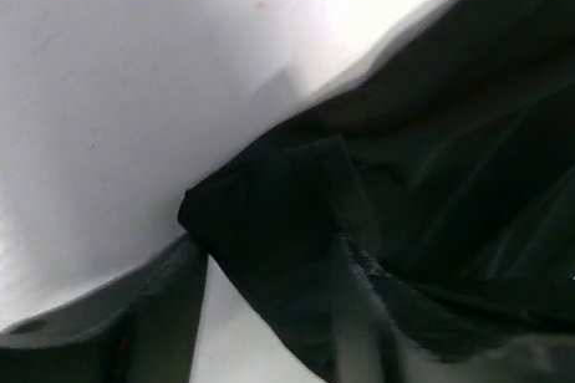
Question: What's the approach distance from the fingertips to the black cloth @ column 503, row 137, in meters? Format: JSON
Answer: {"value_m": 0.058}

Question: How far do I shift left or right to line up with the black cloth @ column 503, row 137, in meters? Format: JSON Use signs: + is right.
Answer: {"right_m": 0.092}

